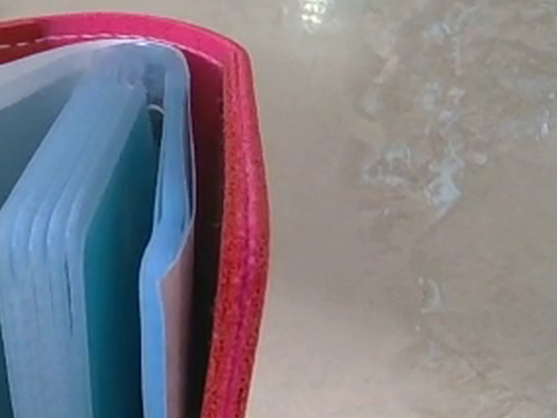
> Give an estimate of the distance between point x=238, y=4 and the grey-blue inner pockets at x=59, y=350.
Roughly 33.8 cm in a straight line.
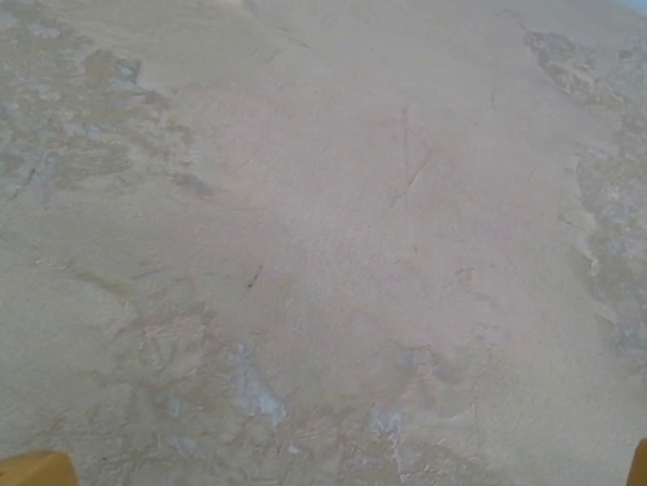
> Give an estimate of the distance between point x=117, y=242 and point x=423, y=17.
Roughly 28.3 cm in a straight line.
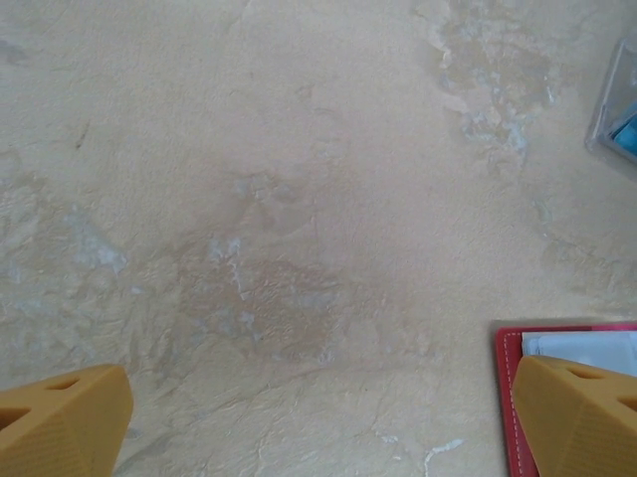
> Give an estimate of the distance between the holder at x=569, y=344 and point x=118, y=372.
Roughly 19.4 cm in a straight line.
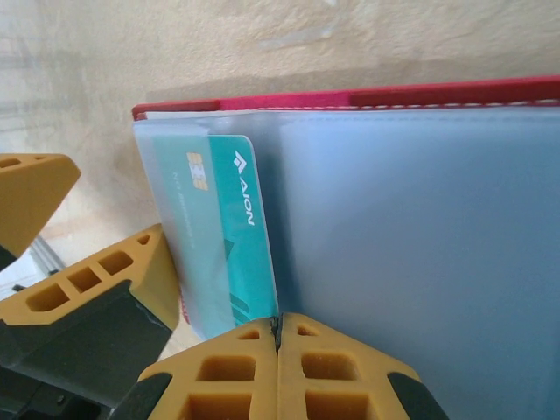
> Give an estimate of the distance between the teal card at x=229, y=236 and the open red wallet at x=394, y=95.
Roughly 6.0 cm in a straight line.
